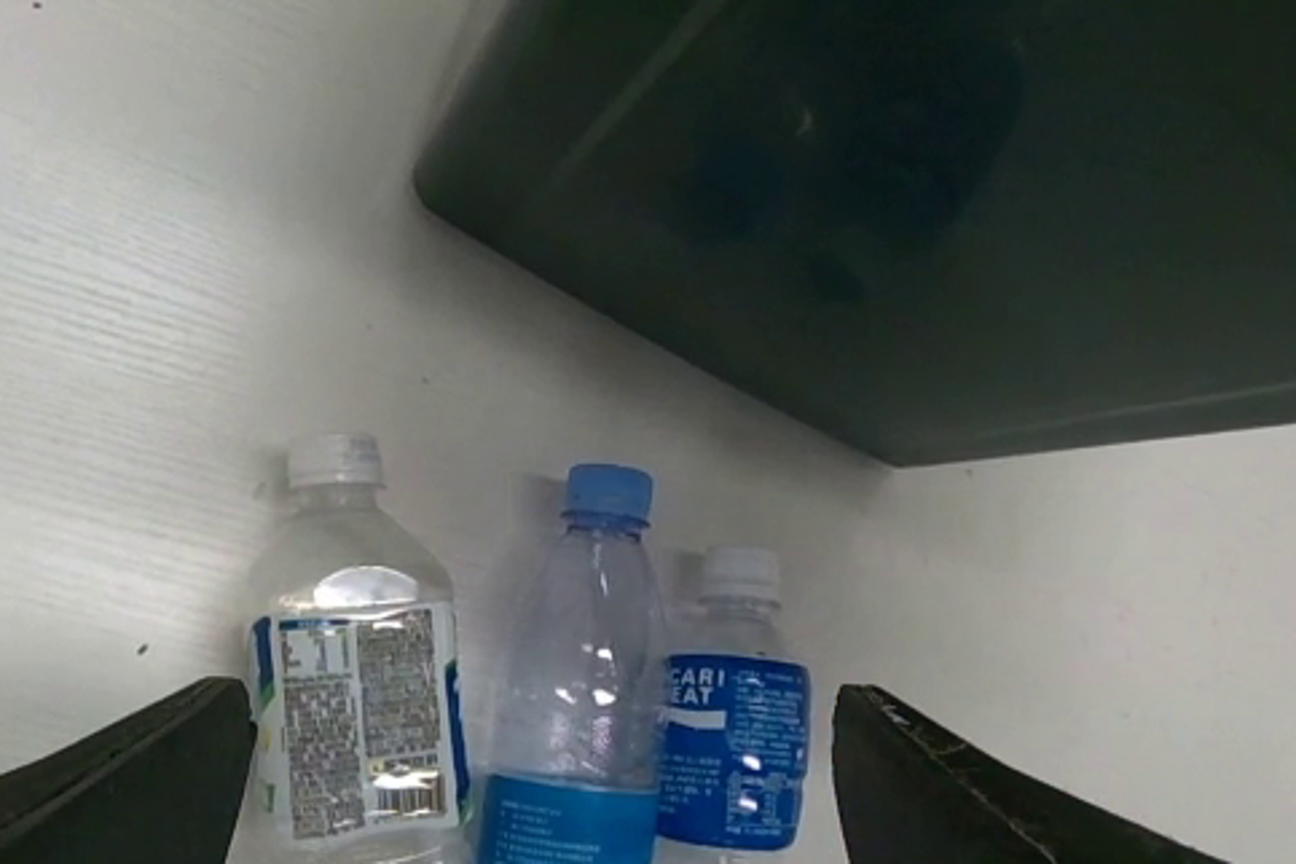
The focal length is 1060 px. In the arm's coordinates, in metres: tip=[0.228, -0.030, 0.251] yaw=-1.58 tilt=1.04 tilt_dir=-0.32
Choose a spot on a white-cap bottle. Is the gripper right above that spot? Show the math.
White-cap bottle: at (352, 618)
Where the gripper would land: (276, 684)
Error right in the image ≈ 0.021 m
Error up in the image ≈ 0.020 m
Image right, in the arm's axes = (cos(yaw), sin(yaw)) = (cos(-1.58), sin(-1.58)) = (-0.009, -1.000)
Image up, in the arm's axes = (-sin(yaw), cos(yaw)) = (1.000, -0.009)
Move = error right × image right + error up × image up = 0.021 × (-0.009, -1.000) + 0.020 × (1.000, -0.009) = (0.020, -0.021) m
New position = tip + move = (0.228, -0.030) + (0.020, -0.021) = (0.248, -0.051) m
Distance to move = √(0.020² + (-0.021)²) = 0.029 m
Lined up (within 0.02 m)? 0.029 ≥ 0.02, so no
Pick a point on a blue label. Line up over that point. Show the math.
Blue label: at (567, 851)
Where the gripper would land: (276, 684)
Error right in the image ≈ 0.097 m
Error up in the image ≈ -0.056 m
Image right, in the arm's axes = (cos(yaw), sin(yaw)) = (cos(-1.58), sin(-1.58)) = (-0.009, -1.000)
Image up, in the arm's axes = (-sin(yaw), cos(yaw)) = (1.000, -0.009)
Move = error right × image right + error up × image up = 0.097 × (-0.009, -1.000) + (-0.056) × (1.000, -0.009) = (-0.057, -0.096) m
New position = tip + move = (0.228, -0.030) + (-0.057, -0.096) = (0.171, -0.126) m
Distance to move = √((-0.057)² + (-0.096)²) = 0.112 m
Lined up to begin with (within 0.02 m)? 0.112 ≥ 0.02, so no
